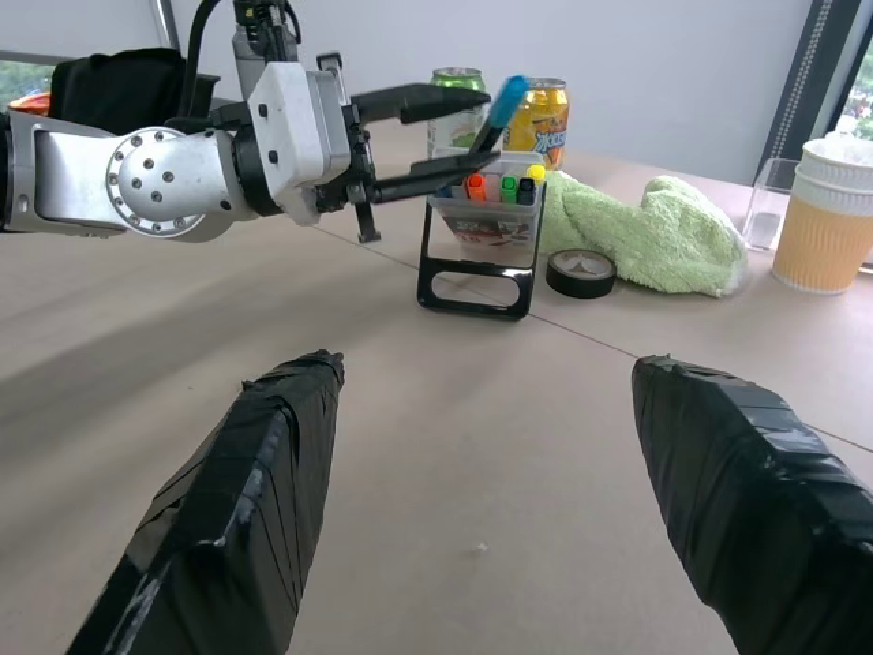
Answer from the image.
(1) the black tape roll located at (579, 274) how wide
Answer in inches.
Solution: ~2 in.
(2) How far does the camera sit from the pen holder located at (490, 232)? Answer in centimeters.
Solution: ~37 cm.
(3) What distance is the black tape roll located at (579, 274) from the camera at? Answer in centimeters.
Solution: ~37 cm.
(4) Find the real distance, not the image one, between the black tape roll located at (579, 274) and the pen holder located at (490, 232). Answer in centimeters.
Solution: ~7 cm.
